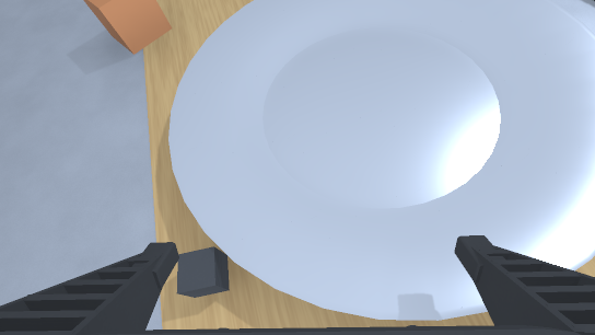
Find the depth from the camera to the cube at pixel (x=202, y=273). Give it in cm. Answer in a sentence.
The cube at pixel (x=202, y=273) lies at roughly 13.6 centimeters from the camera.
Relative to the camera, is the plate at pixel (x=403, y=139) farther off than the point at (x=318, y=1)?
no
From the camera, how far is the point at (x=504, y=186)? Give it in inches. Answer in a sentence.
The range from the camera to the point at (x=504, y=186) is 5.7 inches.
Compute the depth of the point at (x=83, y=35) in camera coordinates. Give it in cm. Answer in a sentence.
The point at (x=83, y=35) lies at roughly 28.6 centimeters from the camera.
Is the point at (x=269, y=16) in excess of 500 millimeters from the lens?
no
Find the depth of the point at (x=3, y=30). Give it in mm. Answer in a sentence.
The camera sees the point at (x=3, y=30) at a depth of 313 millimeters.
